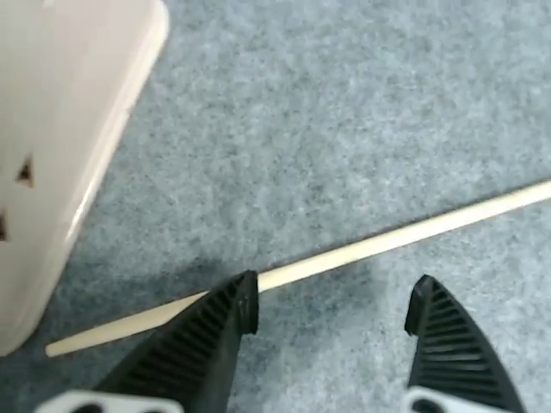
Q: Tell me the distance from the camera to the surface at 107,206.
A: approx. 130 mm
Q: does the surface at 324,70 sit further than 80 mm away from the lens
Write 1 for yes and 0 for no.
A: 1
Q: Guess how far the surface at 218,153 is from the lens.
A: approx. 137 mm
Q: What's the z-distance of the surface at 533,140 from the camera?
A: approx. 150 mm
